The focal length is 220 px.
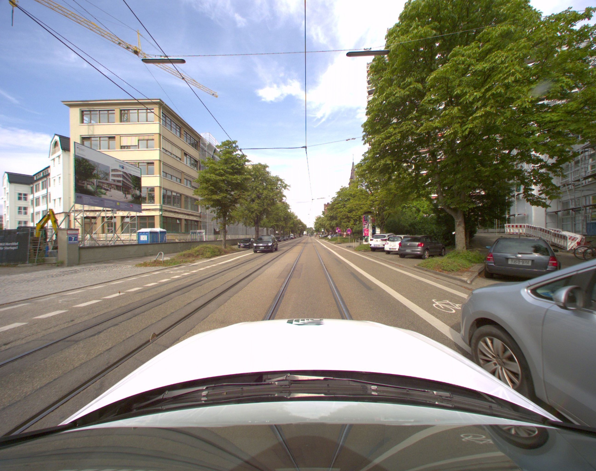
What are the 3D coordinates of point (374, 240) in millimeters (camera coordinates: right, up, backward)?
(6466, -586, -19829)

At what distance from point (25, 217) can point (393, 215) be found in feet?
324

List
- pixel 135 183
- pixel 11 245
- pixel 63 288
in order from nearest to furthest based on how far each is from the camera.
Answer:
1. pixel 63 288
2. pixel 11 245
3. pixel 135 183

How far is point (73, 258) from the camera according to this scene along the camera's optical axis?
1191 cm

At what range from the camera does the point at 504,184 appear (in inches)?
551

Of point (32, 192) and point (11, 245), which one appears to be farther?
point (32, 192)

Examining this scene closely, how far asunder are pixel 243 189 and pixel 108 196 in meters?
11.7

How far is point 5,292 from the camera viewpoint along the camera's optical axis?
6.95m

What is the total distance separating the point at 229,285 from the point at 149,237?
1664 cm

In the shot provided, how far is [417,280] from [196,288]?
7066mm

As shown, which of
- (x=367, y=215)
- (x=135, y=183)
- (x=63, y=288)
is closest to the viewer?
(x=63, y=288)

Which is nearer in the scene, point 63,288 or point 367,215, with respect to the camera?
point 63,288

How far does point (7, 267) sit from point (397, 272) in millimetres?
19599

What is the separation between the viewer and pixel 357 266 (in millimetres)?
10737

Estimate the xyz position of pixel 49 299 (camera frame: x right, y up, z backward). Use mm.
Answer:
(-6748, -1720, -5949)

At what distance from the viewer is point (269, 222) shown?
53.6m

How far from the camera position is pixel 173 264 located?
529 inches

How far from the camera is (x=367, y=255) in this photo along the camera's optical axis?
57.6ft

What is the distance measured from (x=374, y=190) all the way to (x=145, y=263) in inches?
824

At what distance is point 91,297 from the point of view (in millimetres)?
5809

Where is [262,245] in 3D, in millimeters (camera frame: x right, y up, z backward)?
(-3615, -1074, -20593)

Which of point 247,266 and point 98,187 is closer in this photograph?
point 247,266

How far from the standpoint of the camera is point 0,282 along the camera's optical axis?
8.01 metres
